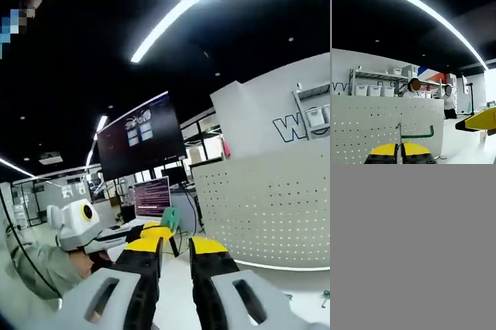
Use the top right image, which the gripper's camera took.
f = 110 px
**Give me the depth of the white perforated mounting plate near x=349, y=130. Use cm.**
Measured from the camera, the white perforated mounting plate near x=349, y=130 is 28.2 cm away.

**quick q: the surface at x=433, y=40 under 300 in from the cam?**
yes

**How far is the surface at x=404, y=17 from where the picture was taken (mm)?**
Measured from the camera, the surface at x=404, y=17 is 2066 mm away.

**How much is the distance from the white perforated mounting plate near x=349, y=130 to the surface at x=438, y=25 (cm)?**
The distance from the white perforated mounting plate near x=349, y=130 to the surface at x=438, y=25 is 278.5 cm.

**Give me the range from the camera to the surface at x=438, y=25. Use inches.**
From the lens, the surface at x=438, y=25 is about 95.5 in away.

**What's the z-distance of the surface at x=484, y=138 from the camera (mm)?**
The surface at x=484, y=138 sits 694 mm from the camera.

